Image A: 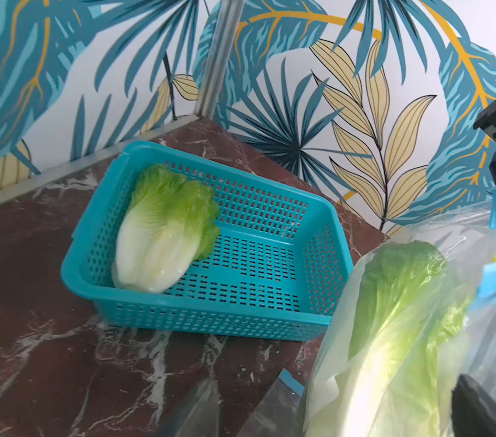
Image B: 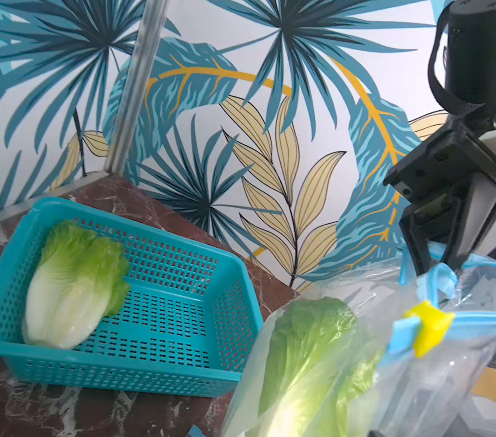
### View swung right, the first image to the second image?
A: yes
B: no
A

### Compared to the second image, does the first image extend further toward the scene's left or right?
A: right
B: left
B

